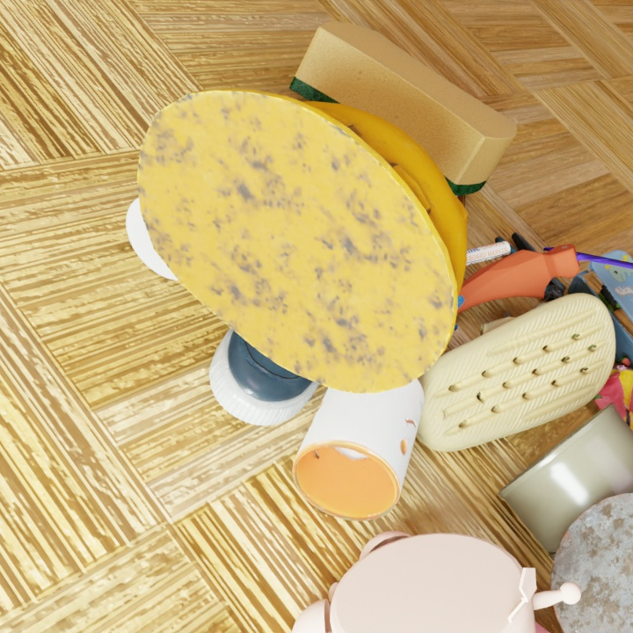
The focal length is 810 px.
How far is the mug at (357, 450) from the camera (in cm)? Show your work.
Edge pixels: (357, 393), (357, 520)
True size parallel to the image plane ~ 9.9 cm
Apparent size = 520 - 393 = 127 px
Depth = focal length * true size / apparent size = 810 * 9.9 / 127 = 63.1 cm
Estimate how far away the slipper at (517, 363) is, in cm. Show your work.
Edge pixels: (419, 424), (615, 330)
True size parallel to the image plane ~ 21.2 cm
Apparent size = sqrt((615 - 419)**2 + (424 - 330)**2) = 217 px
Depth = focal length * true size / apparent size = 810 * 21.2 / 217 = 79.1 cm
